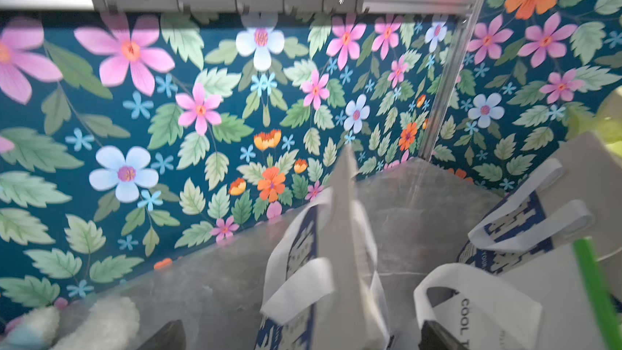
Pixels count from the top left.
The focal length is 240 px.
The lateral move that lines the hand up with the bag at (577, 199) is 27.6 cm to the right.
The distance from the camera to the bag at (577, 199) comes out to 24.8 cm.
